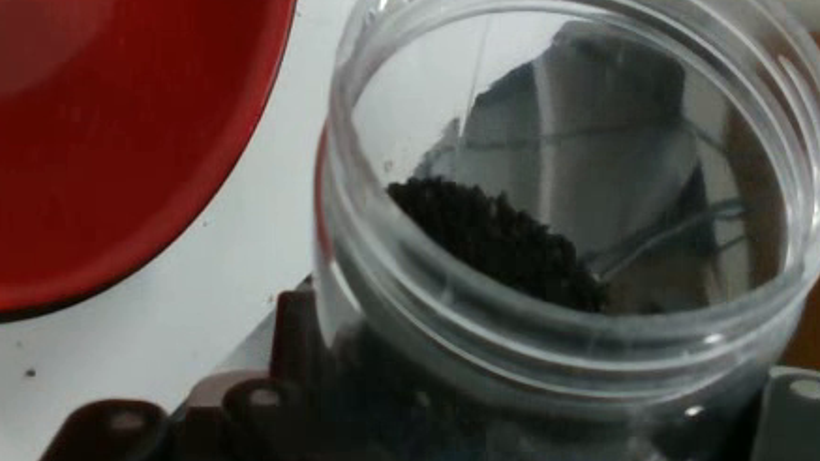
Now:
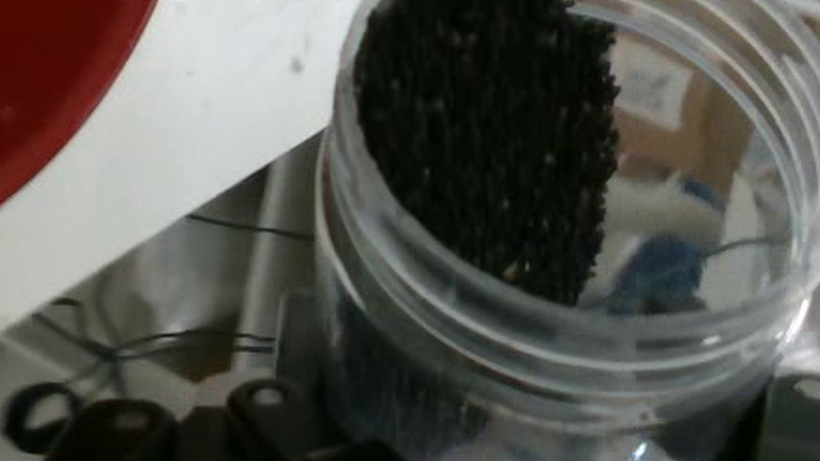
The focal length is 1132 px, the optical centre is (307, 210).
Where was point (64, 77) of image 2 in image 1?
[235, 71]
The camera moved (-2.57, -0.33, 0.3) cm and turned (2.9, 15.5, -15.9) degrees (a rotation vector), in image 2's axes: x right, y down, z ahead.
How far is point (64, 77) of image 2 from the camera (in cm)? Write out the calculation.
In image 1: (235, 71)
Lens distortion: small
Corrected for the turn = (235, 71) rotated by (-2.9, -15.5, 15.9) degrees = (-45, 64)
Disparity in x = -45 - 64 = -109 px
Pixels from centre = -45 - 307 = -352 px
Depth = (focal length * move right - pixels from centre * move ahead) / disparity = (1132 * (-2.57) - (-352) * 0.3) / (-109) = (-2909.24 - (-105.6)) / (-109) = -2803.64 / (-109) = 25.7 cm
